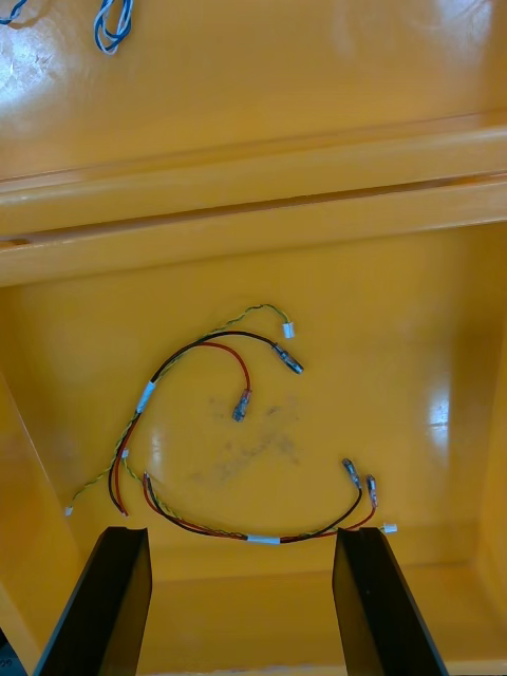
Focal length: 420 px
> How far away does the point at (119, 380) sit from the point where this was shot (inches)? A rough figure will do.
10 inches
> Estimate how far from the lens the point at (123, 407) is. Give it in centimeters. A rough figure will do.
26 centimeters
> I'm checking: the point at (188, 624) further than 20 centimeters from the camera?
yes
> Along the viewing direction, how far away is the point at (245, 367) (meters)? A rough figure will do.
0.25 meters
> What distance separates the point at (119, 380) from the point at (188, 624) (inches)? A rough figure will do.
8 inches
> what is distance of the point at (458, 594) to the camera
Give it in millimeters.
295 millimeters
